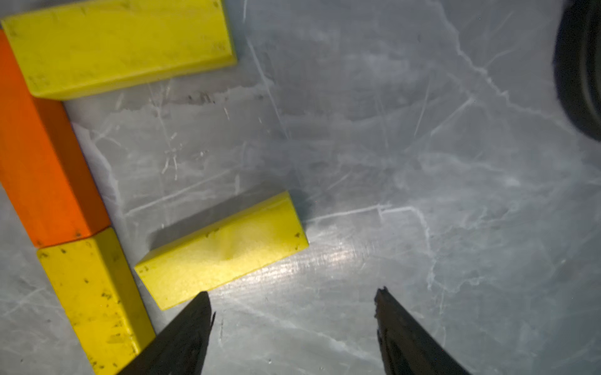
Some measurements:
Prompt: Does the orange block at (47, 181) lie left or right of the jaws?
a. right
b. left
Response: b.

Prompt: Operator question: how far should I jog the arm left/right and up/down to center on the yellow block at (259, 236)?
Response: Left 0.019 m; up 0.013 m

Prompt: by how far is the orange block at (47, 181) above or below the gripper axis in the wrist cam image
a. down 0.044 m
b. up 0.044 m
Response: b.

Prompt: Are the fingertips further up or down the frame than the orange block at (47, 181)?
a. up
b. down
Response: b.

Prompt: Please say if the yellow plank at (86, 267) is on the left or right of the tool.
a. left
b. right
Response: a.

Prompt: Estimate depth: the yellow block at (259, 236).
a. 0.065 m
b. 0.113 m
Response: b.

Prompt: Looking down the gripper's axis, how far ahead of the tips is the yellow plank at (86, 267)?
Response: 0.016 m

